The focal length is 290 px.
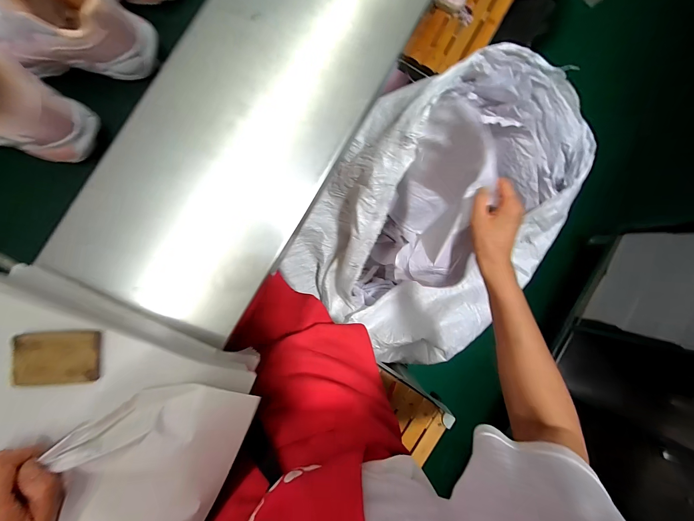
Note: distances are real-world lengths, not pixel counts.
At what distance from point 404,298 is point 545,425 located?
16.05 inches

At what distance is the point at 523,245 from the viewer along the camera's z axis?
2.180 ft

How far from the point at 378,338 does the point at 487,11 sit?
779 millimetres

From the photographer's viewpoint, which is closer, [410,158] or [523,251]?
[410,158]

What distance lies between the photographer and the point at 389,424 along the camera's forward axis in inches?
16.40

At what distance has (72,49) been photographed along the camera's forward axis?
0.316 metres

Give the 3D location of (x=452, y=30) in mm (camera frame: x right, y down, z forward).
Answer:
(233, -505, 643)

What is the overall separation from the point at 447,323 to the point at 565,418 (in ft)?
1.098

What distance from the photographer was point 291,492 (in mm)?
274

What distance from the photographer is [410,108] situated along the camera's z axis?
53.4 cm

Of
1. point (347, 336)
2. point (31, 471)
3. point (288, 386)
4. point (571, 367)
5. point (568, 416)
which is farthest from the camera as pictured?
point (571, 367)

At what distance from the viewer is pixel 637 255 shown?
3.285 ft

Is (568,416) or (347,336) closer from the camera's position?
(568,416)

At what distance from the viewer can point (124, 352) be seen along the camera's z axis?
0.980 feet

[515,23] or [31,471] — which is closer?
[31,471]

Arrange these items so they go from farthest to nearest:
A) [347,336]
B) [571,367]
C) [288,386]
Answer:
[571,367], [347,336], [288,386]

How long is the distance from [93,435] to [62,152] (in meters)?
0.323

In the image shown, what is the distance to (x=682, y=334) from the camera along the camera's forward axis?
2.693 ft

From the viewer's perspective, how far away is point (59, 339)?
28.2 centimetres

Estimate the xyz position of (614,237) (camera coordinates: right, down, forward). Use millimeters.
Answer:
(1001, -85, 1097)

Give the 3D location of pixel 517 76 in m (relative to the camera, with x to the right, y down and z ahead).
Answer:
(0.295, -0.318, 0.506)

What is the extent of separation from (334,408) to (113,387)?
25.3 centimetres

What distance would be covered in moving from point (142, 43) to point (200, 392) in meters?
0.413
